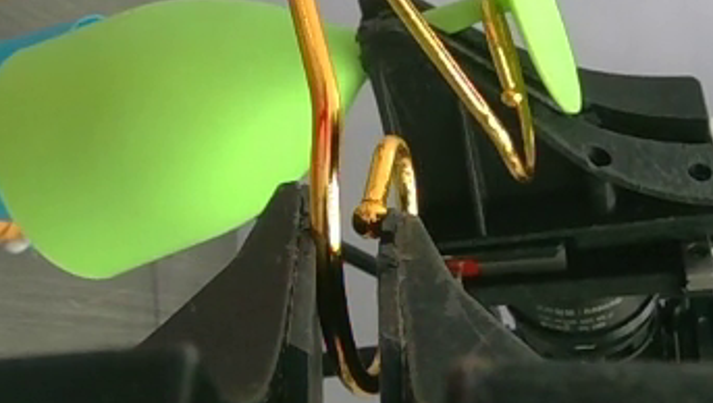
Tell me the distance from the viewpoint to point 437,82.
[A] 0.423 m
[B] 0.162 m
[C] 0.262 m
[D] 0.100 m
[C]
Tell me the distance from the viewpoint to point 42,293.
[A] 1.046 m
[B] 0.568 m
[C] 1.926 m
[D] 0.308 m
[B]
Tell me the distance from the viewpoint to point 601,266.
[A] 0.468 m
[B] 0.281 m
[B]
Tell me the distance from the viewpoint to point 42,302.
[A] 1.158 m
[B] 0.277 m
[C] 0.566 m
[C]
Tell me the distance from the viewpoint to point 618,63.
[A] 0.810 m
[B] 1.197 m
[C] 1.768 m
[A]
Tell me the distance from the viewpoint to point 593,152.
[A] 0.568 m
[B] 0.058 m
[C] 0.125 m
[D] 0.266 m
[D]
